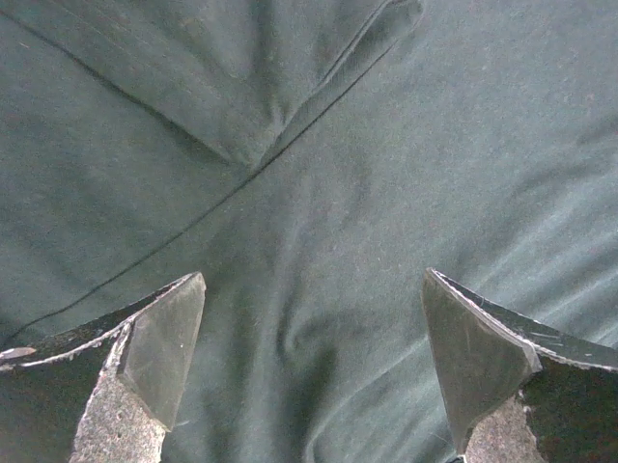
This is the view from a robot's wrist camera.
What is the fingertip distance to the black cloth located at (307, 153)? Tell me briefly. Distance from the fingertips to the black cloth: 6.2 cm.
